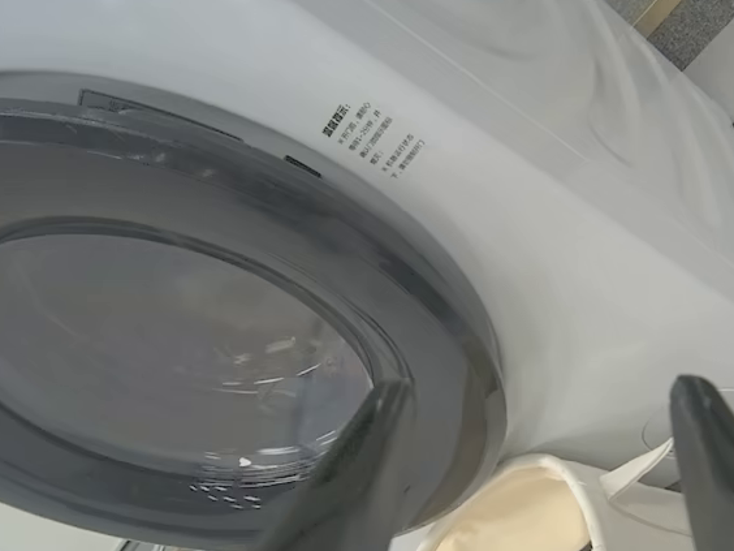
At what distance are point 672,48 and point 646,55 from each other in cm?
31.2

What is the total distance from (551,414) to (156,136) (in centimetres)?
36.5

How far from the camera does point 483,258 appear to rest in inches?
16.47

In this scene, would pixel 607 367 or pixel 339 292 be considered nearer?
pixel 339 292

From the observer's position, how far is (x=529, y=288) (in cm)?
43.2

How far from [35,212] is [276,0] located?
0.641ft

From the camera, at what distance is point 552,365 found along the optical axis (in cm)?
48.4

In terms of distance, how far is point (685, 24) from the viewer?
89.8 centimetres

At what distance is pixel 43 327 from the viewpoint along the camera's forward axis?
576 millimetres

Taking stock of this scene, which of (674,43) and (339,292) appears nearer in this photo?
(339,292)

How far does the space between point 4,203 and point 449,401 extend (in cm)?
29.0

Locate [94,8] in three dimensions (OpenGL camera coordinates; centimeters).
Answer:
(-12.5, 12.6, -34.7)

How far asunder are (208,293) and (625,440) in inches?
14.88

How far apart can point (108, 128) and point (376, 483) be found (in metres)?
0.300

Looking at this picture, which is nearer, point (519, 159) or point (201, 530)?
point (519, 159)

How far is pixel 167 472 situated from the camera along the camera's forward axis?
0.662 meters

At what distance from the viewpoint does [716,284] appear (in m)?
0.414

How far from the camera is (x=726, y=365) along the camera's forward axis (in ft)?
1.506

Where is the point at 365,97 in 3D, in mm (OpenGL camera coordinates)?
(0, 94, -355)

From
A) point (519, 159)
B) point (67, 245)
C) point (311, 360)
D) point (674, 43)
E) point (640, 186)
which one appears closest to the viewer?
point (519, 159)

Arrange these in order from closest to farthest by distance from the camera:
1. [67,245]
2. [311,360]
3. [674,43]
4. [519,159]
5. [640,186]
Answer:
1. [519,159]
2. [640,186]
3. [67,245]
4. [311,360]
5. [674,43]

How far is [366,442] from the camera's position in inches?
3.70

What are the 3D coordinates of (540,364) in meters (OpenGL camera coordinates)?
(0.133, -0.070, -0.486)
